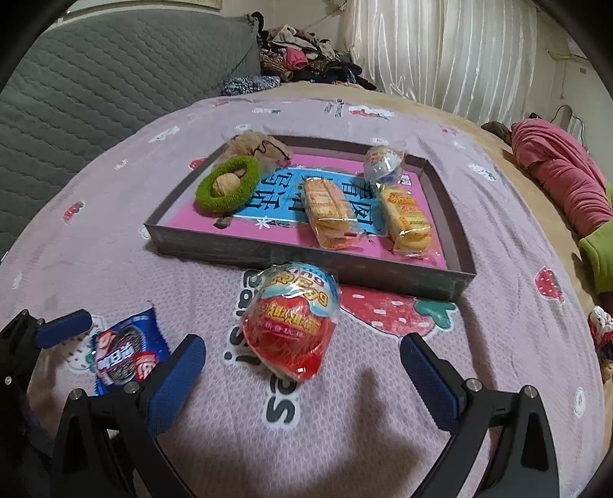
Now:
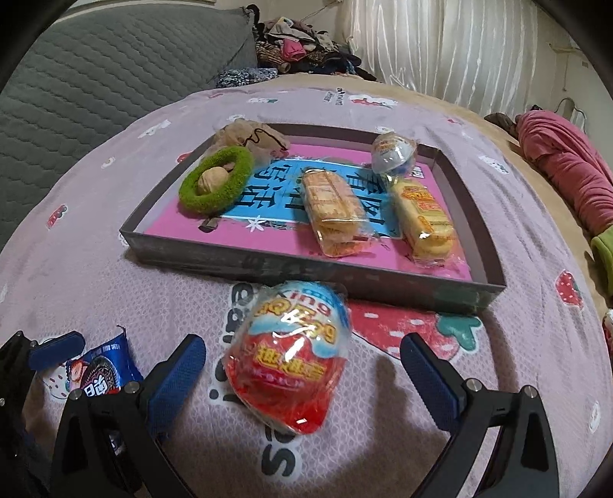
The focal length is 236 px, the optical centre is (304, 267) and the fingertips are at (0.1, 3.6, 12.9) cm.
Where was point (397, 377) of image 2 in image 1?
[379, 345]
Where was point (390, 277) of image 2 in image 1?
[375, 266]
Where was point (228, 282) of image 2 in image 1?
[240, 269]
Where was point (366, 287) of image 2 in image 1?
[354, 274]
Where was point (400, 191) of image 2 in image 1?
[386, 196]
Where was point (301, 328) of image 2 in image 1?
[301, 292]
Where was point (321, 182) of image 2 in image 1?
[319, 188]
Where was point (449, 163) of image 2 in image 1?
[435, 172]
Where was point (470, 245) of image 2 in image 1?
[448, 242]
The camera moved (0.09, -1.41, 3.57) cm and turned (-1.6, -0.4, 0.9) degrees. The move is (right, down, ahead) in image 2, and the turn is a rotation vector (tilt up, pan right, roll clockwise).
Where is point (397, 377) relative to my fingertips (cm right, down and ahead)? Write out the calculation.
Match in image 1: (379, 345)
Lens distortion: too large to triangulate
Depth by eye ≈ 11.5 cm
Right of the camera ≈ 5.2 cm
Down from the camera ≈ 6.2 cm
From the fingertips = (right, down, depth) − fingertips = (5.2, 6.2, 11.5) − (0.1, 3.6, 12.9) = (5.1, 2.6, -1.4) cm
Would the fingertips close on that exact spot? no
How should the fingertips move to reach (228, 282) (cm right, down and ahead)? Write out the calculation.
Match in image 1: (240, 269)
Lens distortion: small
Corrected for the turn = (240, 269) rotated by (1.6, 0.4, -0.9) degrees = (242, 263)
Parallax in y = 263 − 282 = -19 px
Pixels from centre = 263 − 267 = -4 px
Depth = (focal length × move down − pixels from centre × move ahead) ÷ parallax = (236 × (-1.41) − (-4) × 3.57) ÷ (-19) = (-332.76 − (-14.28)) ÷ (-19) = -318.48 ÷ (-19) = 16.8 cm
Right of the camera ≈ -5.6 cm
Down from the camera ≈ 1.1 cm
From the fingertips = (right, down, depth) − fingertips = (-5.6, 1.1, 16.8) − (0.1, 3.6, 12.9) = (-5.7, -2.5, 3.9) cm
Would the fingertips close on that exact spot? no
